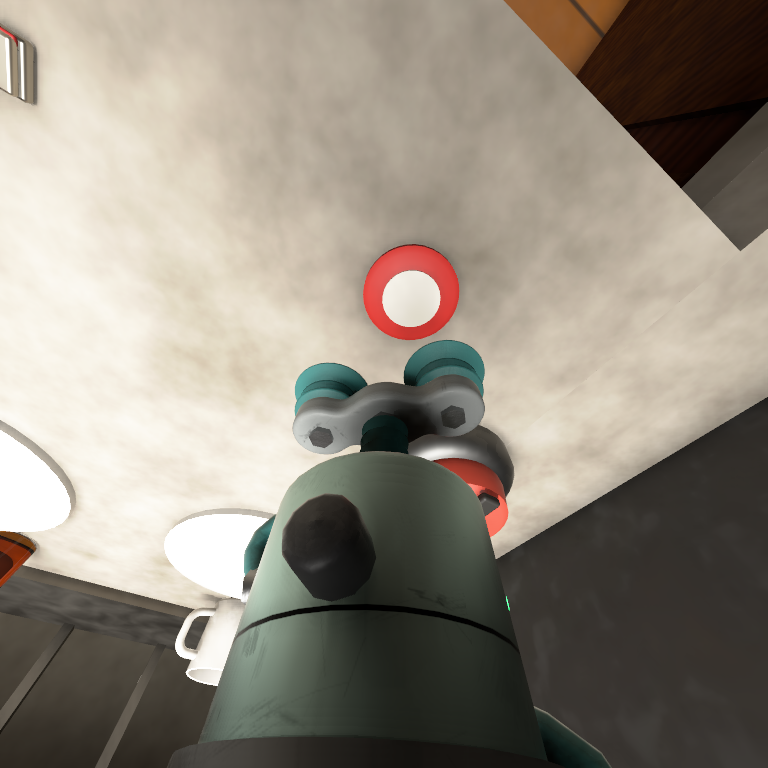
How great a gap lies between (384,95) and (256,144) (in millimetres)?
77

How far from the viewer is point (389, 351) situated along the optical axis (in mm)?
255

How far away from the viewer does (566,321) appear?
0.775 feet

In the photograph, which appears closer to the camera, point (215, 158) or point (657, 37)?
point (215, 158)

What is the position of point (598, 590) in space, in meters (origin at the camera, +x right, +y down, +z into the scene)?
(0.209, 0.201, 0.309)

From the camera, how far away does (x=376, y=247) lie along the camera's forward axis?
212 millimetres

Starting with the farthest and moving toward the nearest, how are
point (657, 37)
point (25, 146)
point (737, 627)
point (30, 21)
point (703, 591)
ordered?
1. point (657, 37)
2. point (703, 591)
3. point (737, 627)
4. point (25, 146)
5. point (30, 21)

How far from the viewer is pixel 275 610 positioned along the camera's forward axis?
4.7 cm

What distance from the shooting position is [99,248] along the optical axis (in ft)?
0.71

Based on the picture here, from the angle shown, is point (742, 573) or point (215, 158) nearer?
point (215, 158)

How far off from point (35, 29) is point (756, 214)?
0.43 meters

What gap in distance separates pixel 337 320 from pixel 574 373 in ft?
0.65

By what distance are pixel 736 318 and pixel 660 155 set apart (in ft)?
1.01

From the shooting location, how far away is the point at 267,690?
0.128 ft

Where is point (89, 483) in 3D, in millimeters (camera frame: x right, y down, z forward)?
(-339, 115, 364)

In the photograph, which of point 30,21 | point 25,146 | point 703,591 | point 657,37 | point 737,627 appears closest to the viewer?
point 30,21

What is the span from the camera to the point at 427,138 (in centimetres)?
17.9

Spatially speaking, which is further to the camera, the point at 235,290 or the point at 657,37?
the point at 657,37

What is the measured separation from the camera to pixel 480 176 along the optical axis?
0.616 ft

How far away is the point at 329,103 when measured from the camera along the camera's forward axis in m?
0.17

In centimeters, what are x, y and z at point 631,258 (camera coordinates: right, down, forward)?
(16.5, -8.3, 21.0)

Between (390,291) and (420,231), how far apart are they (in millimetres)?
42

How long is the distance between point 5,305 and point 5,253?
4.6 cm
